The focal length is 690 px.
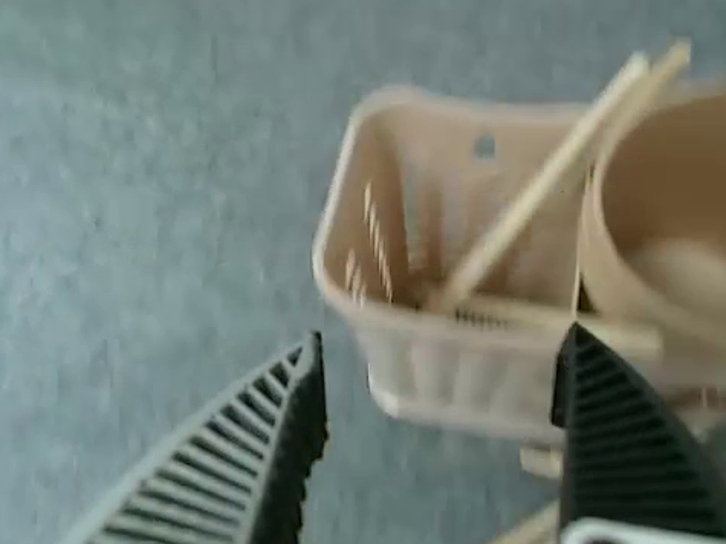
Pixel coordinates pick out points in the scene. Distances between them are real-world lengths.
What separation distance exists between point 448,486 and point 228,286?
159 mm

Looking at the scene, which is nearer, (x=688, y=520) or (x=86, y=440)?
(x=688, y=520)

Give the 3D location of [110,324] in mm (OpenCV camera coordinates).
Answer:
(-135, 28, 379)

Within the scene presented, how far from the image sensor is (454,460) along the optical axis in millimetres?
315

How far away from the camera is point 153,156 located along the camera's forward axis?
424mm

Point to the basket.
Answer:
(369,249)

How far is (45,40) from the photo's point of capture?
47.3 cm

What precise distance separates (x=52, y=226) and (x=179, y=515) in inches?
14.27

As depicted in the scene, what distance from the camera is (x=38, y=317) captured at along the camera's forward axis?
38.5cm

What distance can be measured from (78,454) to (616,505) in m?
0.32

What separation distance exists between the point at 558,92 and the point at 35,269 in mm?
323

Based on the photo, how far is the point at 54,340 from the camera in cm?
37.8

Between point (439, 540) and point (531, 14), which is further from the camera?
point (531, 14)

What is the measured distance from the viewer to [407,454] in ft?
1.04

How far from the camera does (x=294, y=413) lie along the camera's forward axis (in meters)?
0.11

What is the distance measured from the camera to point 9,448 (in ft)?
1.17

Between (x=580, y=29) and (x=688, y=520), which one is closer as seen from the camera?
(x=688, y=520)

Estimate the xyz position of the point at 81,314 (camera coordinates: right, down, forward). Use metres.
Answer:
(-0.152, 0.022, 0.383)
